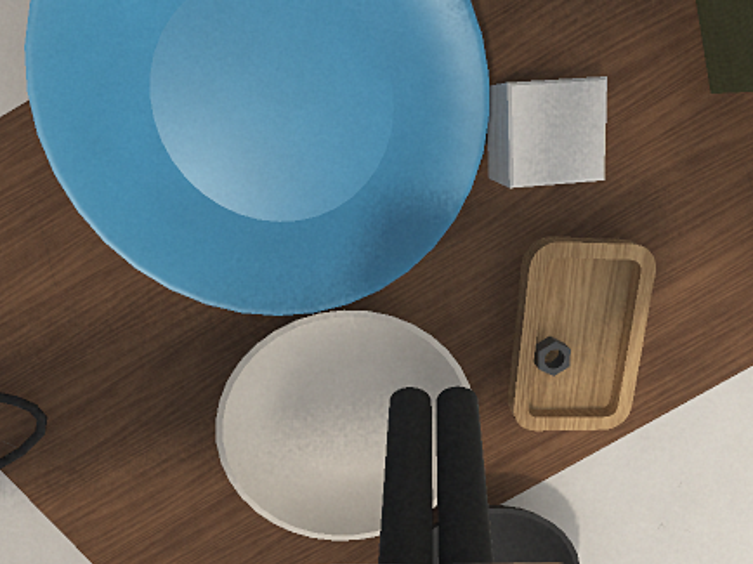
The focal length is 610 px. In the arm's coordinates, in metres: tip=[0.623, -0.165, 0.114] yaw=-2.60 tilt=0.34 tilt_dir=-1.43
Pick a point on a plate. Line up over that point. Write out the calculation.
Plate: pixel (262, 137)
Going straight down, the gripper lands at: (390, 268)
Error right in the image ≈ -0.052 m
Error up in the image ≈ 0.061 m
Image right, in the arm's axes = (cos(yaw), sin(yaw)) = (cos(-2.60), sin(-2.60)) = (-0.857, -0.516)
Image up, in the arm's axes = (-sin(yaw), cos(yaw)) = (0.516, -0.857)
Move = error right · image right + error up · image up = -0.052 · (-0.857, -0.516) + 0.061 · (0.516, -0.857) = (0.076, -0.025) m
New position = tip + move = (0.623, -0.165) + (0.076, -0.025) = (0.699, -0.190) m
Distance to move = √(0.076² + (-0.025)²) = 0.080 m
Lined up to begin with (within 0.02 m)? 0.080 ≥ 0.02, so no
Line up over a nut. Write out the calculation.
Nut: pixel (557, 361)
Going straight down, the gripper lands at: (390, 268)
Error right in the image ≈ 0.081 m
Error up in the image ≈ -0.050 m
Image right, in the arm's axes = (cos(yaw), sin(yaw)) = (cos(-2.60), sin(-2.60)) = (-0.857, -0.516)
Image up, in the arm's axes = (-sin(yaw), cos(yaw)) = (0.516, -0.857)
Move = error right · image right + error up · image up = 0.081 · (-0.857, -0.516) + (-0.050) · (0.516, -0.857) = (-0.095, 0.001) m
New position = tip + move = (0.623, -0.165) + (-0.095, 0.001) = (0.528, -0.164) m
Distance to move = √((-0.095)² + 0.001²) = 0.095 m
Lined up to begin with (within 0.02 m)? 0.095 ≥ 0.02, so no
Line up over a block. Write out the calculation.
Block: pixel (547, 132)
Going straight down, the gripper lands at: (390, 268)
Error right in the image ≈ 0.060 m
Error up in the image ≈ 0.062 m
Image right, in the arm's axes = (cos(yaw), sin(yaw)) = (cos(-2.60), sin(-2.60)) = (-0.857, -0.516)
Image up, in the arm's axes = (-sin(yaw), cos(yaw)) = (0.516, -0.857)
Move = error right · image right + error up · image up = 0.060 · (-0.857, -0.516) + 0.062 · (0.516, -0.857) = (-0.019, -0.084) m
New position = tip + move = (0.623, -0.165) + (-0.019, -0.084) = (0.604, -0.249) m
Distance to move = √((-0.019)² + (-0.084)²) = 0.086 m
Lined up to begin with (within 0.02 m)? 0.086 ≥ 0.02, so no
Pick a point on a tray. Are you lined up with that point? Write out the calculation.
Tray: pixel (590, 320)
Going straight down, the gripper lands at: (390, 268)
Error right in the image ≈ 0.099 m
Error up in the image ≈ -0.030 m
Image right, in the arm's axes = (cos(yaw), sin(yaw)) = (cos(-2.60), sin(-2.60)) = (-0.857, -0.516)
Image up, in the arm's axes = (-sin(yaw), cos(yaw)) = (0.516, -0.857)
Move = error right · image right + error up · image up = 0.099 · (-0.857, -0.516) + (-0.030) · (0.516, -0.857) = (-0.100, -0.025) m
New position = tip + move = (0.623, -0.165) + (-0.100, -0.025) = (0.523, -0.190) m
Distance to move = √((-0.100)² + (-0.025)²) = 0.103 m
Lined up (within 0.02 m)? 0.103 ≥ 0.02, so no
